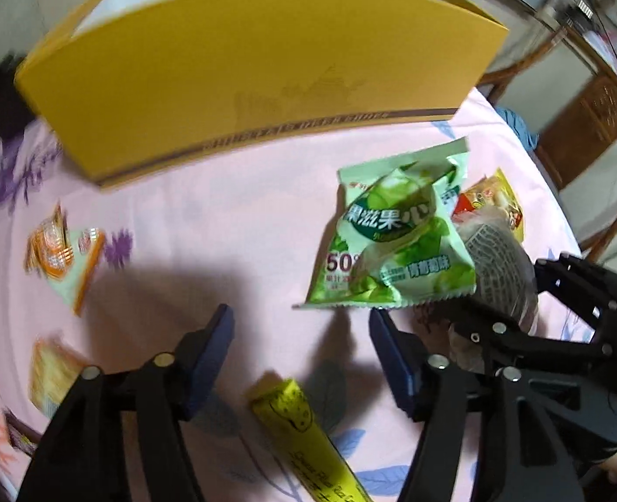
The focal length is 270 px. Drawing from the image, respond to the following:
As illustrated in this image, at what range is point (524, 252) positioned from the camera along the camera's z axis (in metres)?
0.115

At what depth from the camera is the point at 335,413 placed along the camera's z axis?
0.429ft

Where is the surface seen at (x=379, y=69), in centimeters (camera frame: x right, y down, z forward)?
(4.8, -11.7, 14.2)

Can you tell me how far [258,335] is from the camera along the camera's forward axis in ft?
0.466

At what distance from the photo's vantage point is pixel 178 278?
147mm

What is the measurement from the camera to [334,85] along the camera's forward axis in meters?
0.148

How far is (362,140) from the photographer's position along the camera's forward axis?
0.197 m

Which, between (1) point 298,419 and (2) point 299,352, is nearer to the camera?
(1) point 298,419

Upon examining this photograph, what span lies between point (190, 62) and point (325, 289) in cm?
13.9

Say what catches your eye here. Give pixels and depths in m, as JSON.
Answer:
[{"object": "yellow box", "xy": [257, 71], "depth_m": 0.120}, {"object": "pink tablecloth", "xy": [222, 232], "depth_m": 0.159}]

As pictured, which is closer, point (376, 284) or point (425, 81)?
point (376, 284)

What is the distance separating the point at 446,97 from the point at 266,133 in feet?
0.534

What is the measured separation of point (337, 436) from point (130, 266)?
162 mm

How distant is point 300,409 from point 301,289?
0.223ft

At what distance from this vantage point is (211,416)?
123 millimetres

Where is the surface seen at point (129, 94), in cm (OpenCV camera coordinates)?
(-9.4, -8.1, 9.9)

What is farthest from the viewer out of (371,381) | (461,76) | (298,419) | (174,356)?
(461,76)

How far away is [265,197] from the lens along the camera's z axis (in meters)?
0.170
